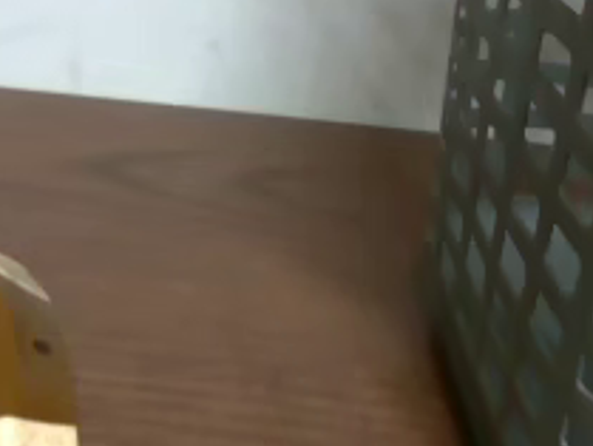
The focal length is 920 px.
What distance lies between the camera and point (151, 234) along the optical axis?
0.479m

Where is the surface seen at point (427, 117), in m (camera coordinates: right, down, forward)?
(0.091, -0.073, 0.655)

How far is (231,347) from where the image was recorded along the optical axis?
405 millimetres

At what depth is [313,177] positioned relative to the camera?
56.6 centimetres

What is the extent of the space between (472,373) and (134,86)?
1.155ft

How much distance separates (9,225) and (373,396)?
0.204m

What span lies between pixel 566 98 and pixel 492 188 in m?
0.070

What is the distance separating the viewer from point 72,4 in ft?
1.956

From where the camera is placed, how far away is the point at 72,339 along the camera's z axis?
39.4cm

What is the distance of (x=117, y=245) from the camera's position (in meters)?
0.463

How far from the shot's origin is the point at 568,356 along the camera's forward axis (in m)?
0.262

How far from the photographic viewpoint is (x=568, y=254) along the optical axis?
0.884 ft

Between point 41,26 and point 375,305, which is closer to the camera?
point 375,305

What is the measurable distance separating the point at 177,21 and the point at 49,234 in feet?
0.672

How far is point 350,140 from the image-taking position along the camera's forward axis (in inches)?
24.53

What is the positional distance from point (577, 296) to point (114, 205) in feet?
0.987

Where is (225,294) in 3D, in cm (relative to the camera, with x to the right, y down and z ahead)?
(-3.4, 3.4, 44.2)

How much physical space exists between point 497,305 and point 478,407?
0.188 ft

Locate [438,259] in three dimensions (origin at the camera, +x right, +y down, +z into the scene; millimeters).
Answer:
(64, 17, 420)
